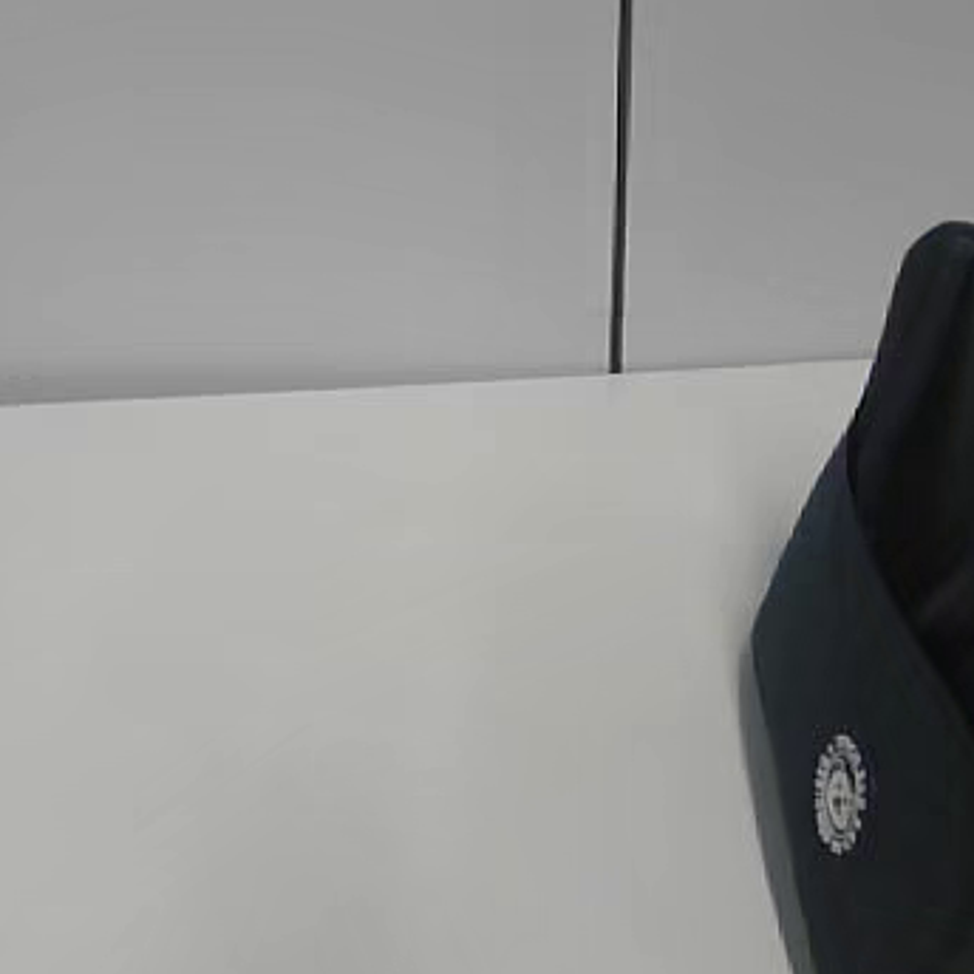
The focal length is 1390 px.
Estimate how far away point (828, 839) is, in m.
0.422
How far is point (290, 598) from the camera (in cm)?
56.1
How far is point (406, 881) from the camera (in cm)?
45.6
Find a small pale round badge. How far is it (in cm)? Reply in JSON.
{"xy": [839, 765], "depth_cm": 41.8}
